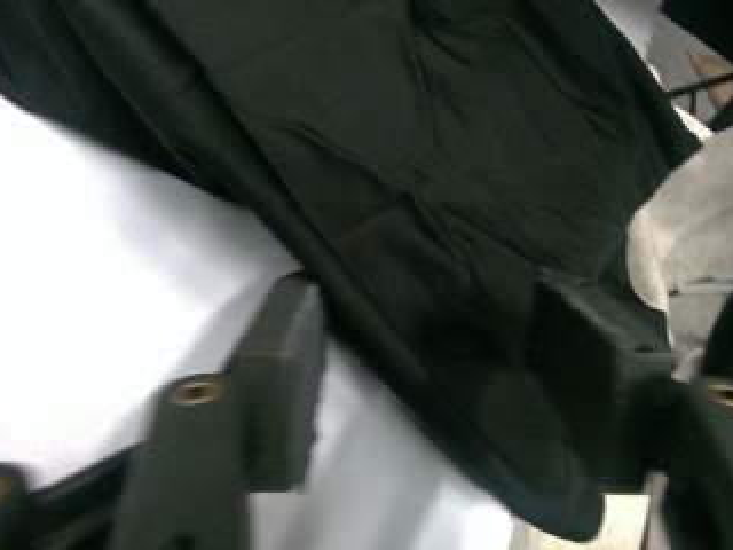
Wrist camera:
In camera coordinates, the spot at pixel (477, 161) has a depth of 14 cm.
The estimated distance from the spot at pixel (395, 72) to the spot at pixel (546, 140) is 5 cm.
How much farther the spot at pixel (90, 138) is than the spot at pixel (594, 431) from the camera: 4 cm.
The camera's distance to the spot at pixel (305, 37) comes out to 14 cm.
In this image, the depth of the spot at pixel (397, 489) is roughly 11 cm.
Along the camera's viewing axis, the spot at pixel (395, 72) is 14 cm out.
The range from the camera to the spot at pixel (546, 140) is 16 cm.
